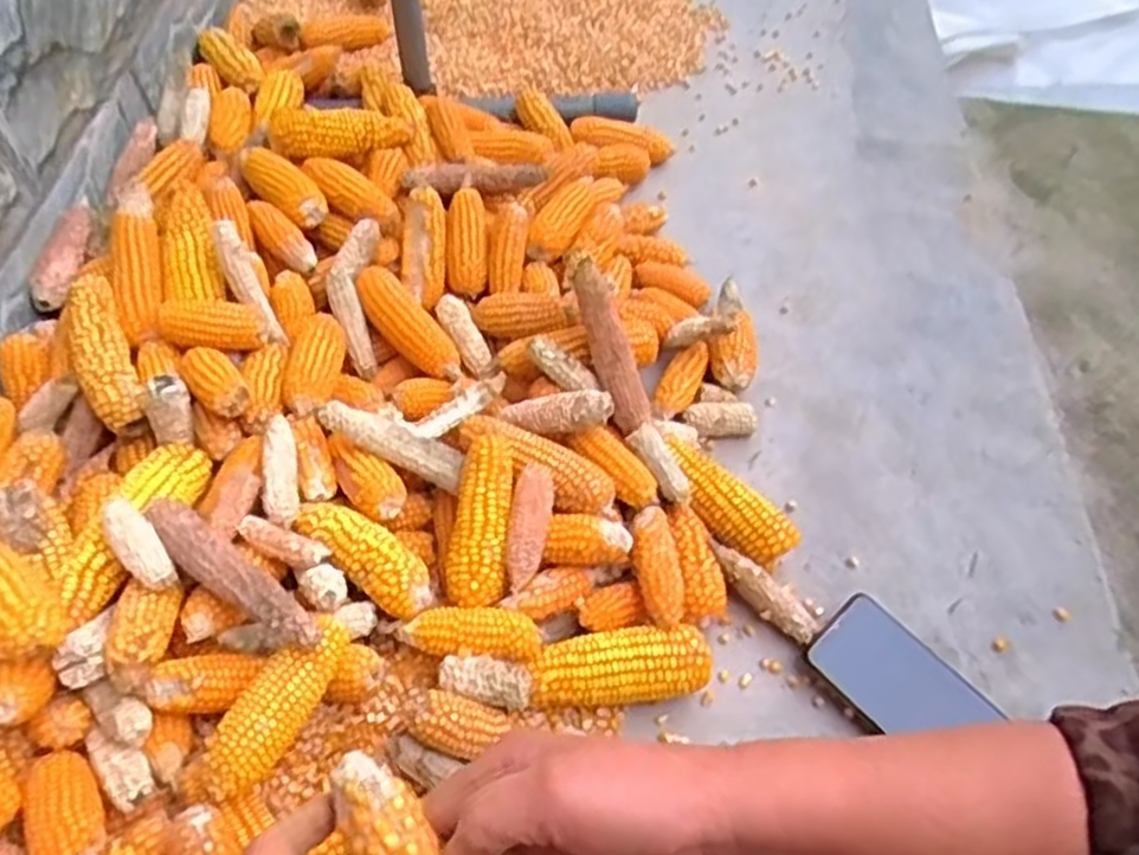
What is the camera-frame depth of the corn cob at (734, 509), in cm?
70.5
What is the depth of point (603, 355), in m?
0.71
